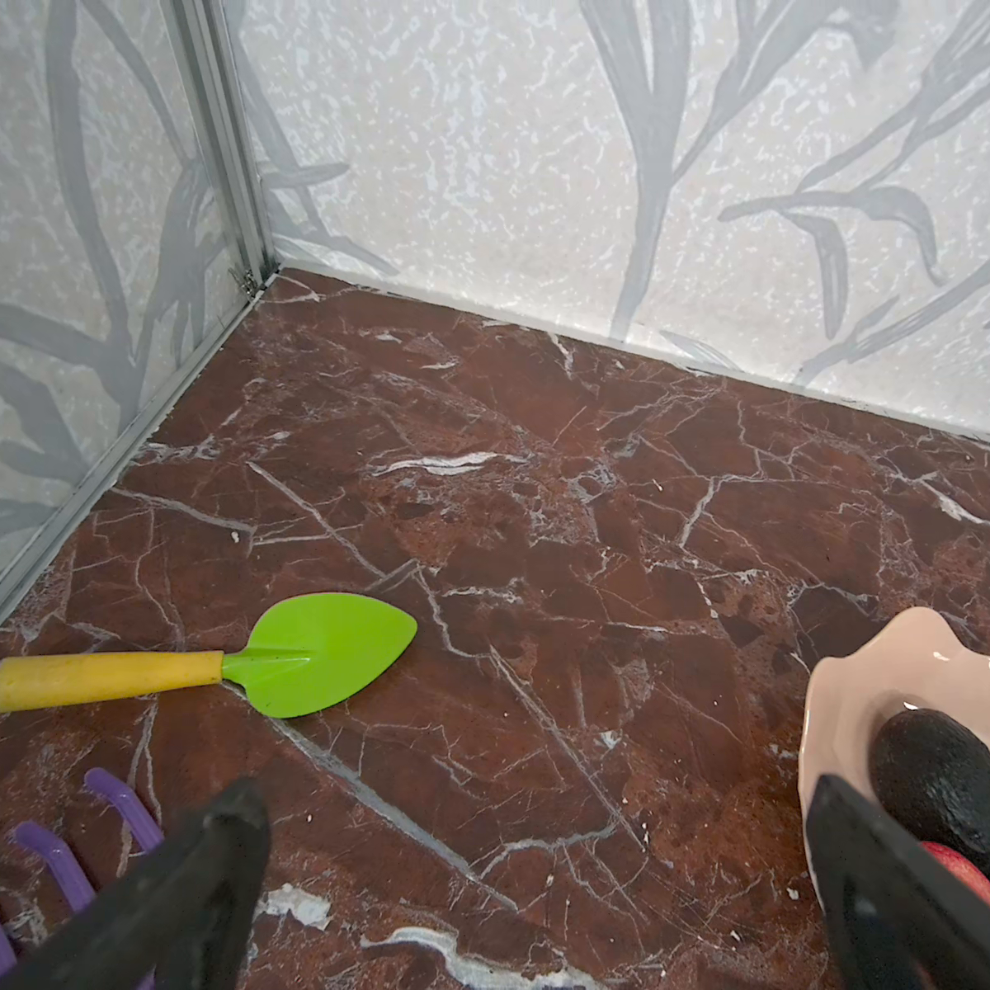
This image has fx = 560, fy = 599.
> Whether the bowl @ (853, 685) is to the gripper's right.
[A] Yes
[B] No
A
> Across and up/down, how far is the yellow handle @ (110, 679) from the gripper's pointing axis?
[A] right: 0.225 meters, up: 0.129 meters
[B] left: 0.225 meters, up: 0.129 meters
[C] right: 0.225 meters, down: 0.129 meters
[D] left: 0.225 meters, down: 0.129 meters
D
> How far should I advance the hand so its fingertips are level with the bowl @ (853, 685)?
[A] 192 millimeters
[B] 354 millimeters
A
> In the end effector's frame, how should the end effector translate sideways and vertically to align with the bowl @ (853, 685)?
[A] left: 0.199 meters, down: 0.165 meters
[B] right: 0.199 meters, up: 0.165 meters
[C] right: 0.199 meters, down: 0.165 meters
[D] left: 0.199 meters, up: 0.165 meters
C
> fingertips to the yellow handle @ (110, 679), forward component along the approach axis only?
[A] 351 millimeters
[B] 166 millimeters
B
